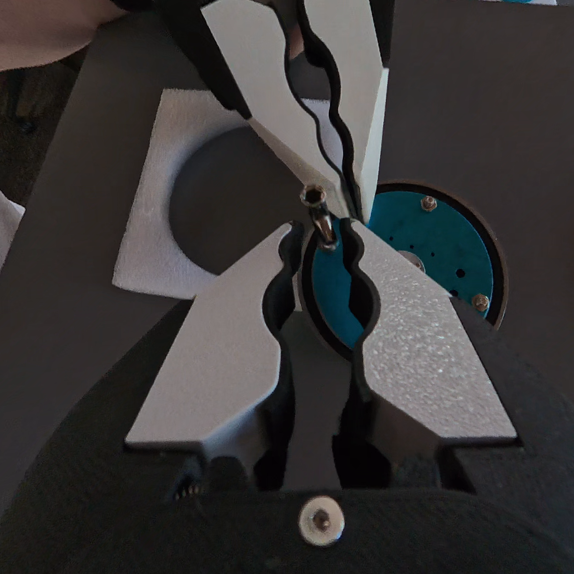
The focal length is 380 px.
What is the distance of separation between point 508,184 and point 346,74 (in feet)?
0.371

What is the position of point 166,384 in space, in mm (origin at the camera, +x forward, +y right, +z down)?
(78, -22, 18)

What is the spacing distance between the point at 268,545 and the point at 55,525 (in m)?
0.031

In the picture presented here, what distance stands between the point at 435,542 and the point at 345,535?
1.1cm

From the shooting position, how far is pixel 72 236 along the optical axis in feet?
0.744

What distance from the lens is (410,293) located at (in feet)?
0.309

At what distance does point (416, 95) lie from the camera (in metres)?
0.208

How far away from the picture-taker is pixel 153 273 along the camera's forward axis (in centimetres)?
20.8

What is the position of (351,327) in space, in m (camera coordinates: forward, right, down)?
(0.165, 0.030, 0.017)

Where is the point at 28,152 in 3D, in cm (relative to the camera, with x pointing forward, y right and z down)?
(155.7, -98.8, -53.9)

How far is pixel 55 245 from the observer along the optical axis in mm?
228

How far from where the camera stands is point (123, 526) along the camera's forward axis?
0.182 ft

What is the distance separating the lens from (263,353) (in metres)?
0.082

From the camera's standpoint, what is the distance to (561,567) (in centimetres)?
4.5

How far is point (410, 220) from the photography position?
166mm
